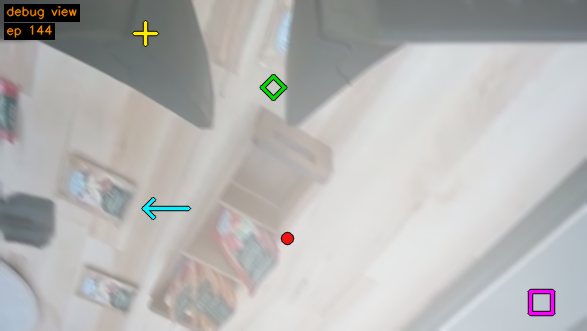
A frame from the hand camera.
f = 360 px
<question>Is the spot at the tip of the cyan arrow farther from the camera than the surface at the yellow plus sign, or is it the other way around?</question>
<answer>the spot at the tip of the cyan arrow</answer>
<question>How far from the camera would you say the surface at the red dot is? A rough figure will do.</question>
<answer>about 398 mm</answer>
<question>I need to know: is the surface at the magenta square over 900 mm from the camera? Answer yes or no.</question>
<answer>yes</answer>
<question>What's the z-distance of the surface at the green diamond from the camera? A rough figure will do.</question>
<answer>about 320 mm</answer>
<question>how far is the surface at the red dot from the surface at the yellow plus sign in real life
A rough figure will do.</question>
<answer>about 353 mm</answer>
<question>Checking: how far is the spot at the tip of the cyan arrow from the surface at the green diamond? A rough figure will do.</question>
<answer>about 202 mm</answer>
